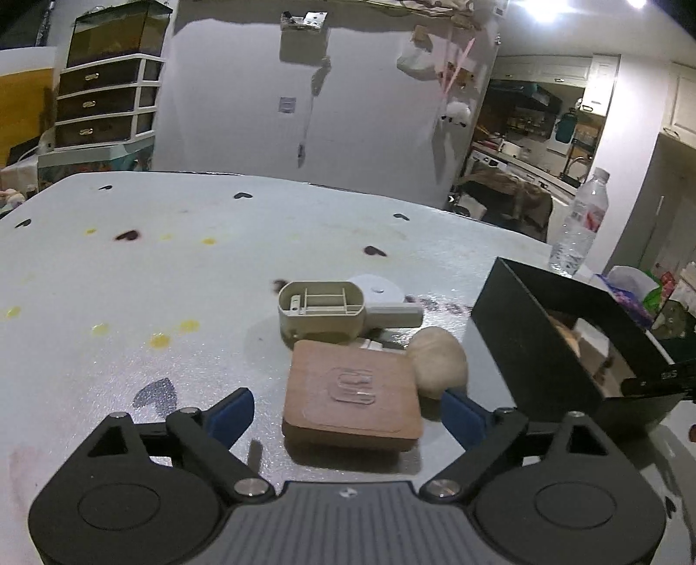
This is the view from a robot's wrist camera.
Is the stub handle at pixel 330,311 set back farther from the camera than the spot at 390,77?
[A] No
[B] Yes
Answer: [A]
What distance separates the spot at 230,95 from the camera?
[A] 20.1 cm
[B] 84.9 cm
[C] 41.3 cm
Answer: [B]
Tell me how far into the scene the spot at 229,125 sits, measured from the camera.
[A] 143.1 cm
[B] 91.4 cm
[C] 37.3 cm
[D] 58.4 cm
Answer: [B]
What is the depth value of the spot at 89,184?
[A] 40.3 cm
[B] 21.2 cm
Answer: [A]
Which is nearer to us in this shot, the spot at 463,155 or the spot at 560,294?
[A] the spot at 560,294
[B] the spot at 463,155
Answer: [A]
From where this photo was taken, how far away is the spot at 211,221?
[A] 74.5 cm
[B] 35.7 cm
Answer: [B]
